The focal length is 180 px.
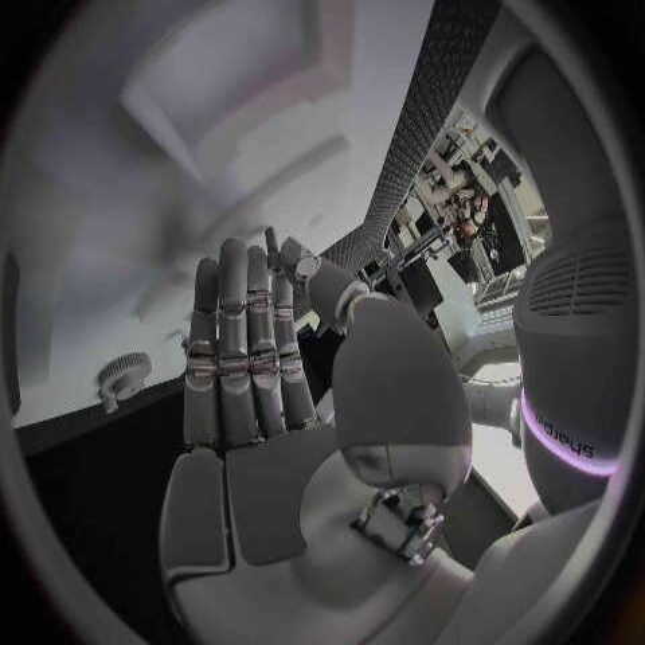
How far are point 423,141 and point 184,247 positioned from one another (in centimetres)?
24.2

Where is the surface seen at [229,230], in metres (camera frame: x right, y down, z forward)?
(-0.057, -0.047, 0.102)

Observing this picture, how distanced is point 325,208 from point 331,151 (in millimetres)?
59

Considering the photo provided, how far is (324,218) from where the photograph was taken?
0.553 feet

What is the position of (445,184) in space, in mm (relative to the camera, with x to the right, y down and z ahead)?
(1514, -1296, 1578)

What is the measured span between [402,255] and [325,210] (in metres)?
1.111

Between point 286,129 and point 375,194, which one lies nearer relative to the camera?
point 286,129

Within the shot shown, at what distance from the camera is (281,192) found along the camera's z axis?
103mm

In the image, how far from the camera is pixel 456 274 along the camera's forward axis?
2.583 m

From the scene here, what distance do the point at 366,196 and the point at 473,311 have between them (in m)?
3.753

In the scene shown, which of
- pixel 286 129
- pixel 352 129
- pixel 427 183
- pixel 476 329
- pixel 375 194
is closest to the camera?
pixel 286 129

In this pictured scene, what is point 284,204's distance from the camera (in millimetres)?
114

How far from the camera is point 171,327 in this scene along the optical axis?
0.453ft

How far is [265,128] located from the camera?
61 mm

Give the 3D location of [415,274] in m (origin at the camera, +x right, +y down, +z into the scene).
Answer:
(0.698, -0.265, 1.150)

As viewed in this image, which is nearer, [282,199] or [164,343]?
[282,199]

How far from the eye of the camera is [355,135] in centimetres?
9.4

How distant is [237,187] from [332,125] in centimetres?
6.0

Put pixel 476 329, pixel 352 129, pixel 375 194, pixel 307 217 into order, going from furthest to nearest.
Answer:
1. pixel 476 329
2. pixel 375 194
3. pixel 307 217
4. pixel 352 129

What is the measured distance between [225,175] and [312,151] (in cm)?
5.1

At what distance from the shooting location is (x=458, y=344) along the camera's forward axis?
2.888m

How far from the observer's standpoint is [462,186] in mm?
1460

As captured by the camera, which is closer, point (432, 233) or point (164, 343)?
point (164, 343)
